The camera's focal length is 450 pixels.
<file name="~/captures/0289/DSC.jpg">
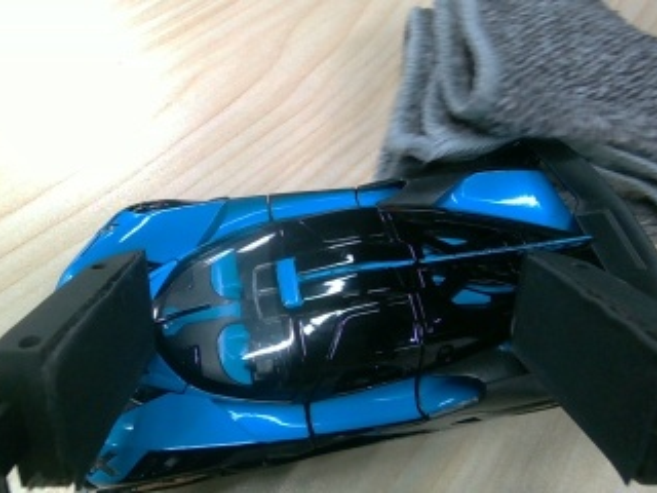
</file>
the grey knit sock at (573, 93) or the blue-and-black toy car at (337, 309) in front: blue-and-black toy car
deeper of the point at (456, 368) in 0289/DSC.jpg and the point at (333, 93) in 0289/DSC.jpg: point at (333, 93) in 0289/DSC.jpg
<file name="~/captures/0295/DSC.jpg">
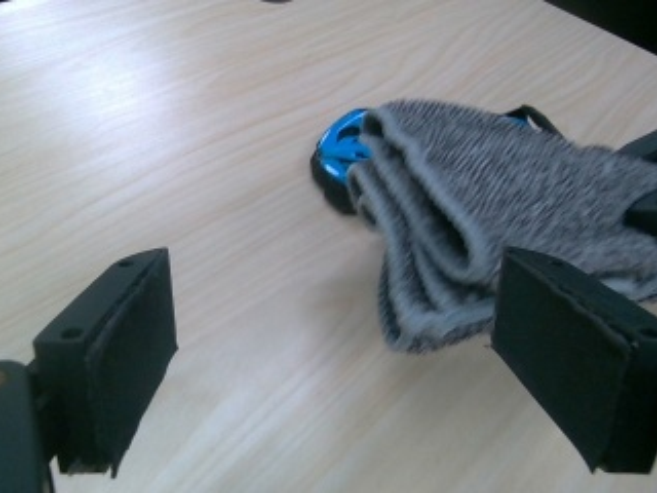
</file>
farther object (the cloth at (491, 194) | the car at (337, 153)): car
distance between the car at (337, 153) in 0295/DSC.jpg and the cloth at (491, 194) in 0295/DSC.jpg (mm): 112
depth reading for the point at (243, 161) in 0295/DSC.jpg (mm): 269
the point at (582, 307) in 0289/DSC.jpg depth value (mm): 76
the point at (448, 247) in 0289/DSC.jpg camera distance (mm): 108
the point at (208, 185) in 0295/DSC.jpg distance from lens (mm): 252
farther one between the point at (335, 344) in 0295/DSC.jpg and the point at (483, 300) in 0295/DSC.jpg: point at (335, 344) in 0295/DSC.jpg
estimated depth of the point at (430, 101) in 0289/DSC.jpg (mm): 132
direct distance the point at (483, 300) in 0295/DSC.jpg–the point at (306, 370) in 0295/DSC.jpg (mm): 83
